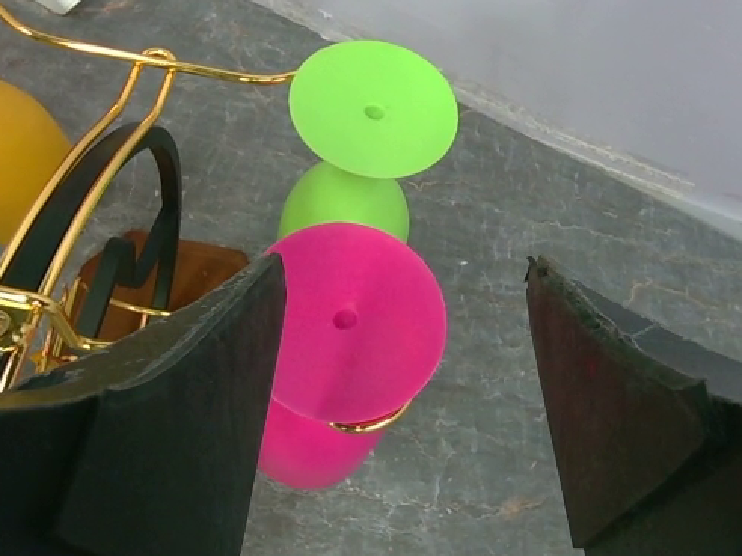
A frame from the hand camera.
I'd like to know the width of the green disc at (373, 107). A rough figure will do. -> It measures about 76 mm.
